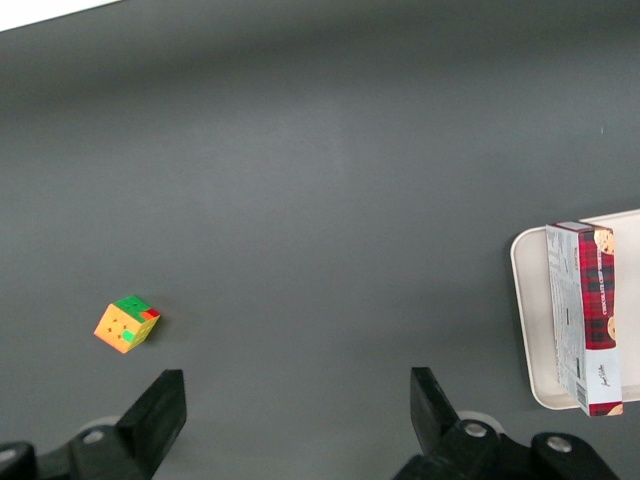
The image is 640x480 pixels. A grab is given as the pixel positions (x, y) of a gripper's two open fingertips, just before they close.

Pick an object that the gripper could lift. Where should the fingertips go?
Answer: [[111, 299], [156, 333]]

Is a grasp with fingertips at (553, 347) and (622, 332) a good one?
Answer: Yes

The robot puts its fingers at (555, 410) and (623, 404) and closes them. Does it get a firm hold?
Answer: No

